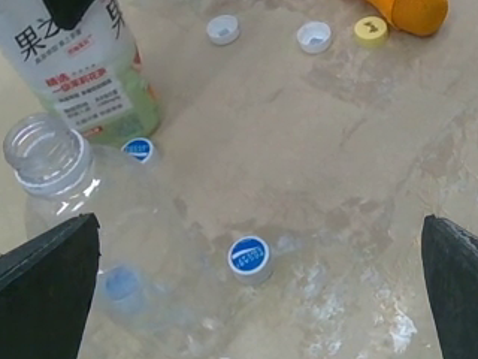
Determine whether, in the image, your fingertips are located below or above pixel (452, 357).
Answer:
above
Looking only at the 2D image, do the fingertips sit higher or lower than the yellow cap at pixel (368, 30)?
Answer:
lower
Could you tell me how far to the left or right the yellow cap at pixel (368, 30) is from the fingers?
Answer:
80 mm right
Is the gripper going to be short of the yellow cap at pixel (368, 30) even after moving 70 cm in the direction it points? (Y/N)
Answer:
N
